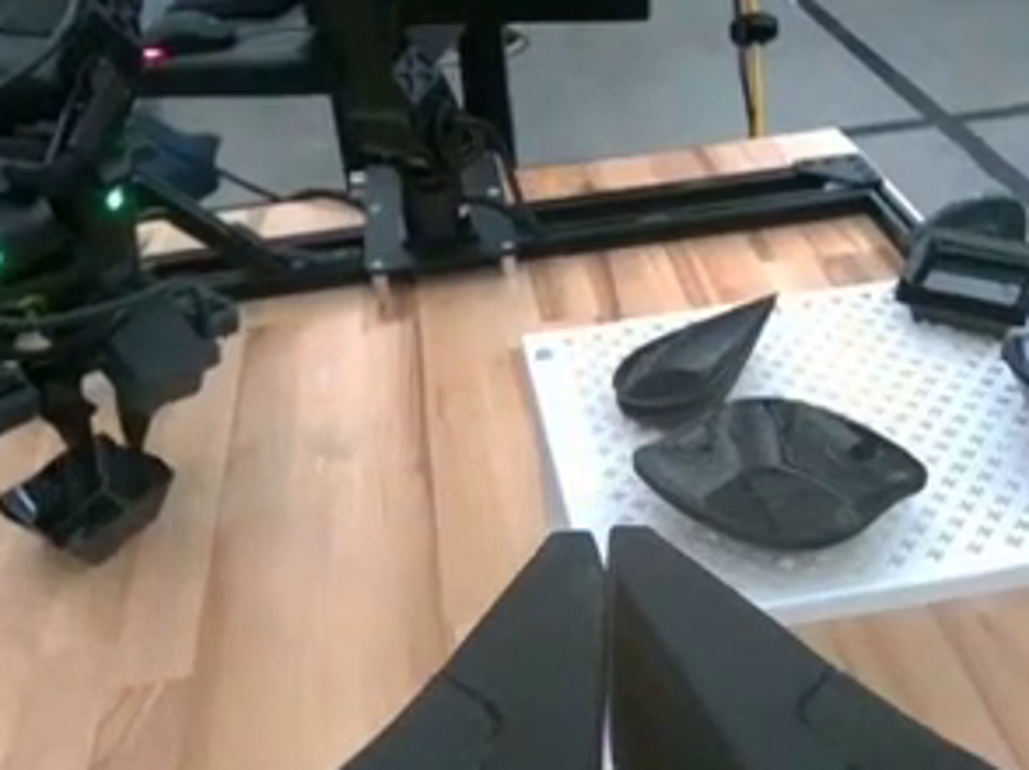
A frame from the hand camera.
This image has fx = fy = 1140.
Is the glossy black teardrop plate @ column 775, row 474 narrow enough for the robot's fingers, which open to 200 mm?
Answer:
Yes.
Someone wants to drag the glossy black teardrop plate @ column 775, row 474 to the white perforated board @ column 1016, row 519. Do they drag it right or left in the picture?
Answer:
Right.
